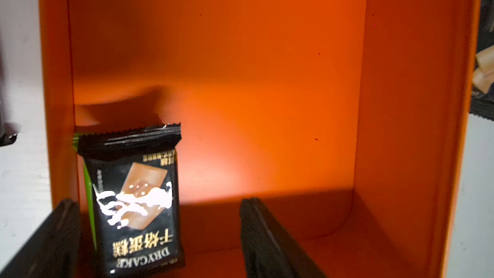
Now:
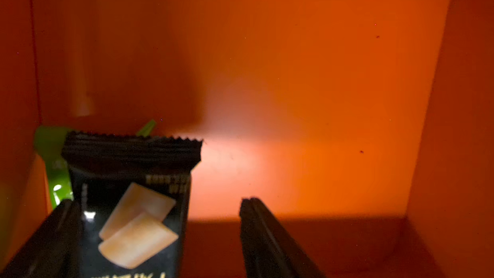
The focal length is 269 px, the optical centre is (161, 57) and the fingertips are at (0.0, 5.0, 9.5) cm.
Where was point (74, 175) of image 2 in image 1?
[91, 164]
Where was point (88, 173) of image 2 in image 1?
[101, 161]
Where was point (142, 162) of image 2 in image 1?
[139, 145]
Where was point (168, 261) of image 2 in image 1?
[169, 219]
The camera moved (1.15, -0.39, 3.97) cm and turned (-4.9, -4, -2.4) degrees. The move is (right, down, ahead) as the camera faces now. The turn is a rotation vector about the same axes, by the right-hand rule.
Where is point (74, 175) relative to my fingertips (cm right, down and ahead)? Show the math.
Same point in image 1: (91, 164)
Lens distortion: small
With the camera's turn undone = (91, 164) rotated by (4.9, 4, 2.4) degrees = (109, 134)
Parallax in y = 134 - 175 = -41 px
Pixels from centre = 134 - 57 = 77 px
Depth = (focal length * move down - pixels from centre * move ahead) / parallax = (269 * (-0.39) - 77 * 3.97) / (-41) = (-104.91 - 305.69) / (-41) = -410.6 / (-41) = 10.0 cm
Right of the camera ~ -3.2 cm
Down from the camera ~ 4.1 cm
Offset = (right, down, depth) - fingertips = (-3.2, 4.1, 10.0) - (0.0, 5.0, 9.5) = (-3.2, -0.9, 0.5) cm
Is that point where the fingertips would close? maybe
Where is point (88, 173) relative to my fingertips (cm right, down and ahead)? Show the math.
Same point in image 1: (101, 161)
Lens distortion: small
With the camera's turn undone = (101, 161) rotated by (4.9, 4, 2.4) degrees = (118, 132)
Parallax in y = 132 - 173 = -41 px
Pixels from centre = 132 - 57 = 75 px
Depth = (focal length * move down - pixels from centre * move ahead) / parallax = (269 * (-0.39) - 75 * 3.97) / (-41) = (-104.91 - 297.75) / (-41) = -402.66 / (-41) = 9.8 cm
Right of the camera ~ -2.7 cm
Down from the camera ~ 4.0 cm
Offset = (right, down, depth) - fingertips = (-2.7, 4.0, 9.8) - (0.0, 5.0, 9.5) = (-2.7, -1.0, 0.3) cm
Is that point where the fingertips would close? maybe
